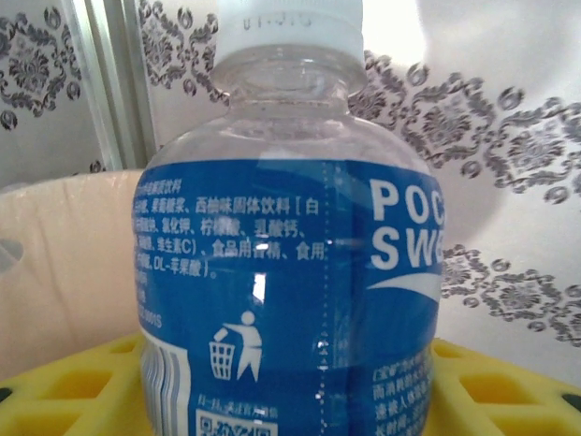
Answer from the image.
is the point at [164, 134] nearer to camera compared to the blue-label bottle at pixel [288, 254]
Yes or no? No
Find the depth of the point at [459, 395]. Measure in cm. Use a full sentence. In camera coordinates, the point at [459, 395] has a depth of 6.4 centimeters.
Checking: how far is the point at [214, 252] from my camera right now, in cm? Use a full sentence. Along the camera's viewing axis, the point at [214, 252] is 5.1 centimeters out.
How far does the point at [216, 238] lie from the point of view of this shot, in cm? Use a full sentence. The point at [216, 238] is at a depth of 5.1 centimeters.
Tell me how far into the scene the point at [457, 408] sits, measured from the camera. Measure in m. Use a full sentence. The point at [457, 408] appears at a camera distance of 0.064 meters.
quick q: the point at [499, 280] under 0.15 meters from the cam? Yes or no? No
